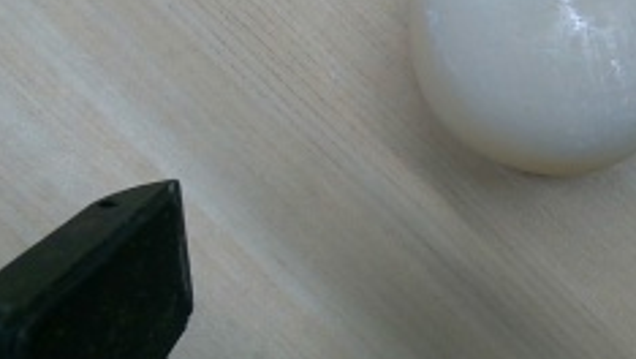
Depth estimate for the ball at 563,12, please.
4.1in
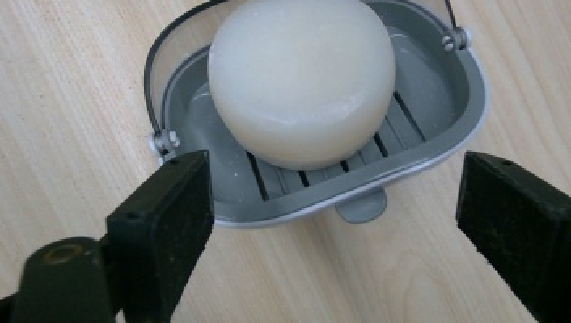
Depth estimate for the small grey plastic soap dish at 440,130, please.
5.5in
